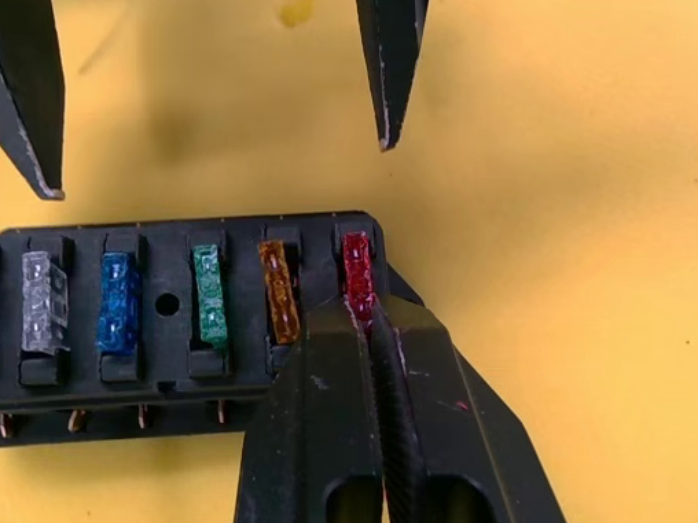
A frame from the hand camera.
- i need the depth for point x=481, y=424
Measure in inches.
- Estimated at 2.6in.
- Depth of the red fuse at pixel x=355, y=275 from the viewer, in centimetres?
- It's roughly 10.4cm from the lens.
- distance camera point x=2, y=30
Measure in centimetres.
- Looks like 9.9cm.
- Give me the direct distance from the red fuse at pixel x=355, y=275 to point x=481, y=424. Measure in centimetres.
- Best guess: 4.4cm.
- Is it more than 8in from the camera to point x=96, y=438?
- no
